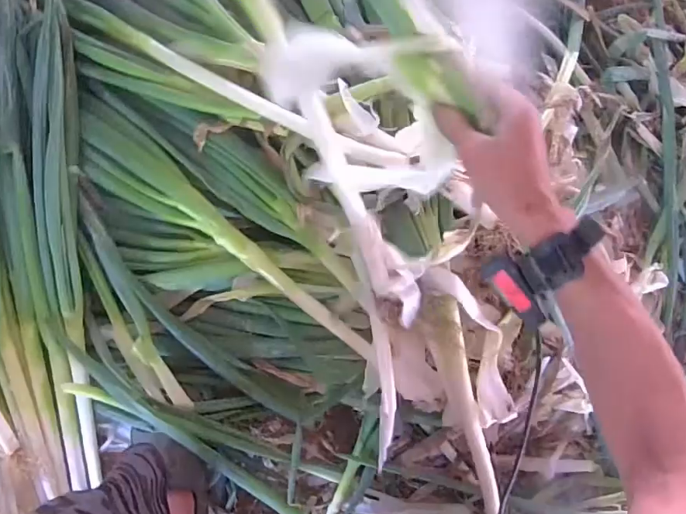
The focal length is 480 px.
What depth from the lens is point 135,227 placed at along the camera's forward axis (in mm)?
594

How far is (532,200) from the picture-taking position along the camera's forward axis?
335 millimetres

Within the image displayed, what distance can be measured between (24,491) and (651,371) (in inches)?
30.24

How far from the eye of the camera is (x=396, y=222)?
0.573 meters

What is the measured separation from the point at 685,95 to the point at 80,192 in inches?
46.22

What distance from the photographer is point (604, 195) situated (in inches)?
28.40

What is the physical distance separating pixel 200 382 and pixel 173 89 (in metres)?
0.412

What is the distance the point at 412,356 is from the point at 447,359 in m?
0.046

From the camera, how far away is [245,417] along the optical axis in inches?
26.55

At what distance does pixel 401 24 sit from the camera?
353mm

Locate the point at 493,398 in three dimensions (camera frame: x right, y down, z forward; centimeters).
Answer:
(19.9, 18.2, 58.0)

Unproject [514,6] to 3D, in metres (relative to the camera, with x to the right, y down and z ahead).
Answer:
(0.340, -0.464, 0.771)

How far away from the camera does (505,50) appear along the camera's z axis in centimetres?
73.7

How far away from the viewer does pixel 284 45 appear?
43.7cm

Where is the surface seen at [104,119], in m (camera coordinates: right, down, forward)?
(-0.327, -0.193, 0.585)

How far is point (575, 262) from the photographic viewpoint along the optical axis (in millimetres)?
316
